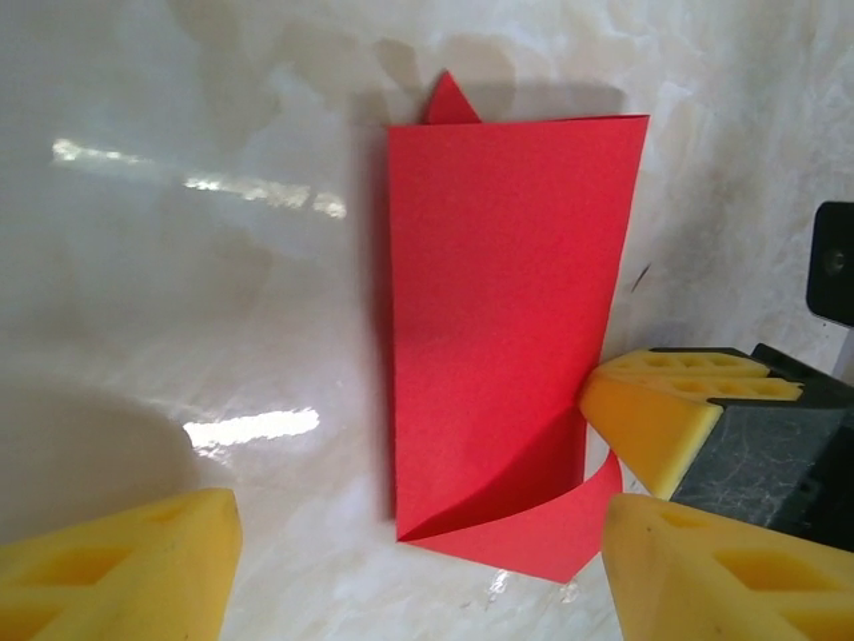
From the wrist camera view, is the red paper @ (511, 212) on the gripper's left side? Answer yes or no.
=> No
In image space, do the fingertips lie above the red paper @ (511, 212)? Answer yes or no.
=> No
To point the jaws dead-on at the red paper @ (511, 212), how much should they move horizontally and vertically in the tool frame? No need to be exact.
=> 2 cm to the right and 4 cm up
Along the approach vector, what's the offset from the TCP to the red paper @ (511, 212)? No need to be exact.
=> 6 cm
